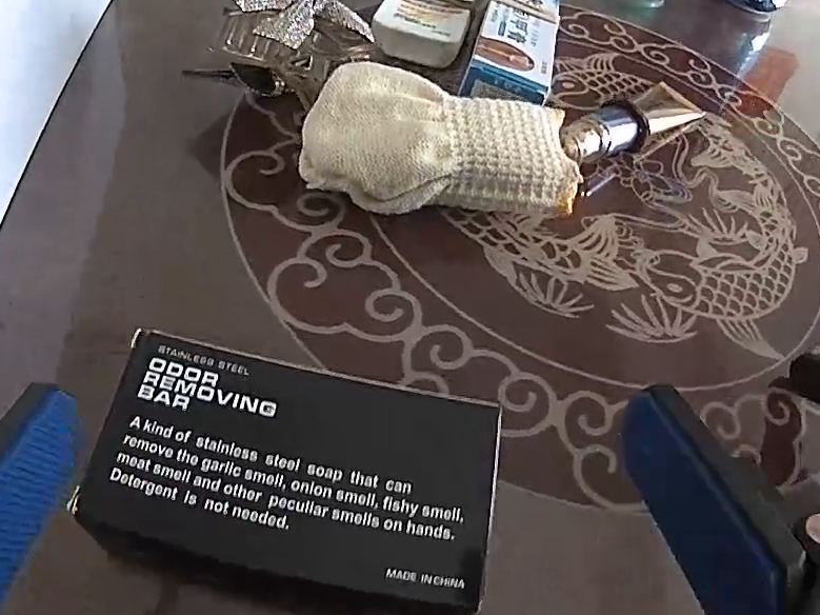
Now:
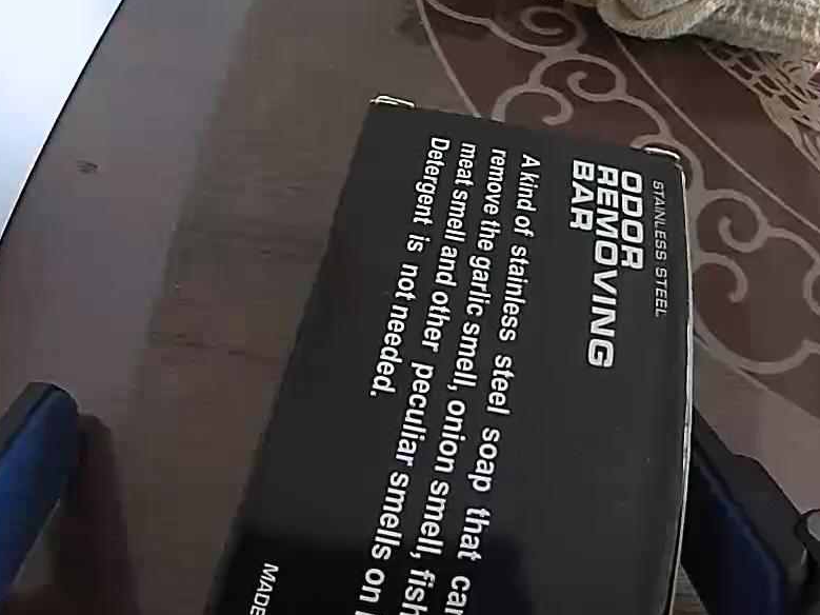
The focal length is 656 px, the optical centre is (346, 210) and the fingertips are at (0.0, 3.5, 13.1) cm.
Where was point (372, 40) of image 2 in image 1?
[190, 225]
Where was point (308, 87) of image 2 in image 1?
[143, 268]
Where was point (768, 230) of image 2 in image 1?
[472, 351]
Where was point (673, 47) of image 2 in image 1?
[415, 216]
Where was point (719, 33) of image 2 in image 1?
[452, 201]
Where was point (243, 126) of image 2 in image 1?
[101, 294]
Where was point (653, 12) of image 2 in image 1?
[390, 196]
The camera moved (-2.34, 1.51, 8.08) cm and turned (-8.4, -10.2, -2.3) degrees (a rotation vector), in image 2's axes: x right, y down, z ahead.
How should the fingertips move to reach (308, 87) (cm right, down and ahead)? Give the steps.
In image 1: (143, 268)
Lens distortion: small
Without the rotation = (143, 268) rotated by (8.4, 10.2, 2.3) degrees = (266, 165)
Shift in y = 165 − 87 = 78 px
Pixels from centre = 165 − 210 = -45 px
Depth = (focal length × move down − pixels from centre × move ahead) / shift = (656 × 1.51 − (-45) × 8.08) / 78 = (990.56 − (-363.6)) / 78 = 1354.16 / 78 = 17.4 cm
Right of the camera = (x − centre x) × depth / focal length = (308 − 346) × 17.4 / 656 = -1.0 cm
Down from the camera = (y − centre y) × depth / focal length = (87 − 210) × 17.4 / 656 = -3.3 cm
Offset = (right, down, depth) − fingertips = (-1.0, -3.3, 17.4) − (0.0, 3.5, 13.1) = (-1.0, -6.8, 4.3) cm
If I closed now, would that point be between the fingertips? no
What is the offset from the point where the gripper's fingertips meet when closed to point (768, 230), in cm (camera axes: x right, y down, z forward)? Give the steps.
In image 1: (472, 351)
Lens distortion: too large to triangulate
Depth ≈ 14.3 cm
Right of the camera ≈ 10.8 cm
Down from the camera ≈ 0.5 cm
Offset = (right, down, depth) − fingertips = (10.8, 0.5, 14.3) − (0.0, 3.5, 13.1) = (10.8, -3.0, 1.2) cm
If I closed now, would that point be between the fingertips? no
